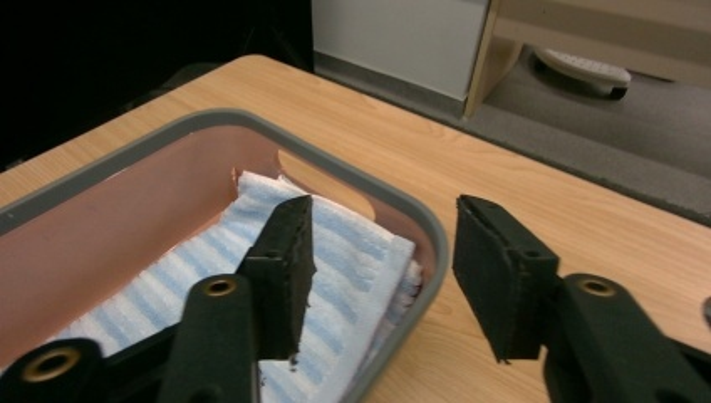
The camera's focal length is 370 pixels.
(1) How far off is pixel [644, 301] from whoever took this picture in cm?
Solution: The camera sees pixel [644, 301] at a depth of 24.3 cm.
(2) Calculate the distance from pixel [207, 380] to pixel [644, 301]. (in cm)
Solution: Pixel [644, 301] lies at a distance from pixel [207, 380] of about 29.3 cm.
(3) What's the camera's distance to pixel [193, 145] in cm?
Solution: The estimated depth of pixel [193, 145] from the camera is 24.5 cm.
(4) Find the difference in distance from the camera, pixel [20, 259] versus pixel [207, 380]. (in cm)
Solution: Pixel [20, 259] is farther from the camera than pixel [207, 380] by 14.4 cm.
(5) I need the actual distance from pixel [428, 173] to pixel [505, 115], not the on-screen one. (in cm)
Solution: The Euclidean distance from pixel [428, 173] to pixel [505, 115] measures 124.3 cm.
